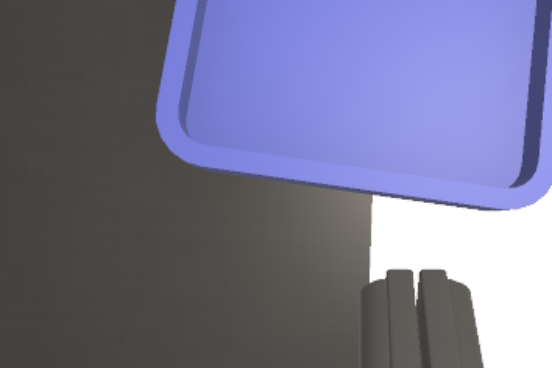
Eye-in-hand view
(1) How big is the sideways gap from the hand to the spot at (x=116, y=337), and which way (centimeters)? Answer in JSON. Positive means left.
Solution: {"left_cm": 9.5}
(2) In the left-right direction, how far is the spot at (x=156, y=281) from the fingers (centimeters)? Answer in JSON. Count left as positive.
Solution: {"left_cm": 8.2}
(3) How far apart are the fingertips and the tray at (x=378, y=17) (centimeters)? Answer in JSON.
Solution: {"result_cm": 14.6}
